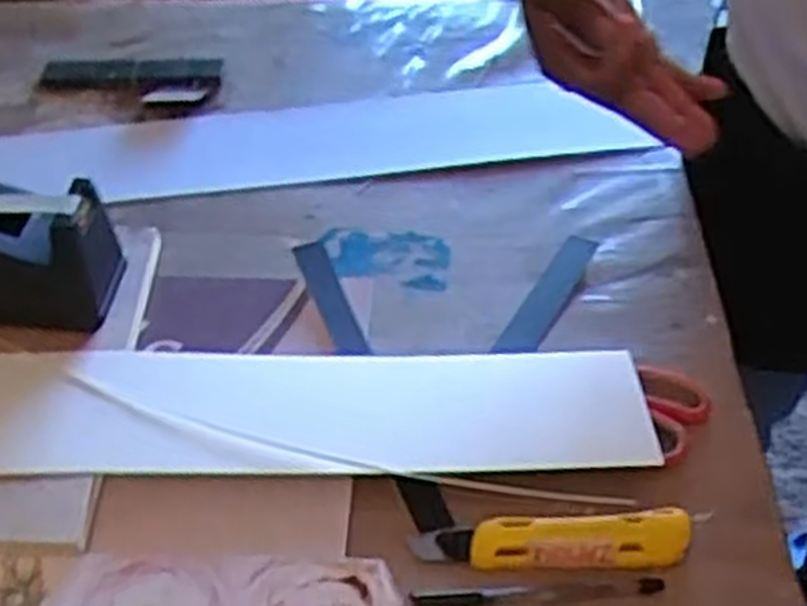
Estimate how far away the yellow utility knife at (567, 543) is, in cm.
61.3
